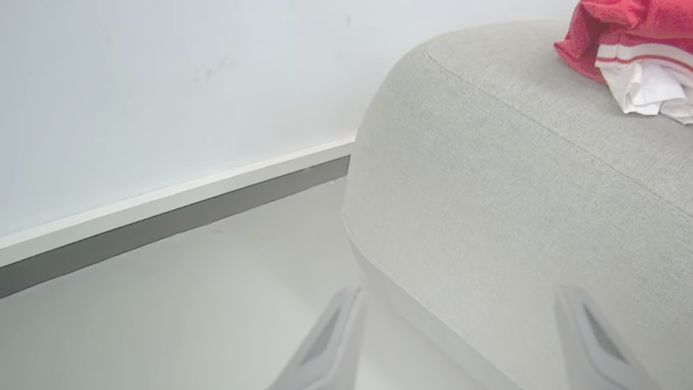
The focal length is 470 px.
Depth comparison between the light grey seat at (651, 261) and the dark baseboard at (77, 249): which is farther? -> dark baseboard
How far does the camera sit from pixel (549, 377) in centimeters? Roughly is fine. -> 37
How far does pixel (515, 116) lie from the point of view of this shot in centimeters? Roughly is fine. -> 36
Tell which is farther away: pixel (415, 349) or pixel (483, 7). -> pixel (483, 7)
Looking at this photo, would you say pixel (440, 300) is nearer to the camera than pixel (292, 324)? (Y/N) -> Y.
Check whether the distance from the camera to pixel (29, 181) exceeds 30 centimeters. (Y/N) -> Y.
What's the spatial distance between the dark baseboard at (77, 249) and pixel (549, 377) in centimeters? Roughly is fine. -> 49
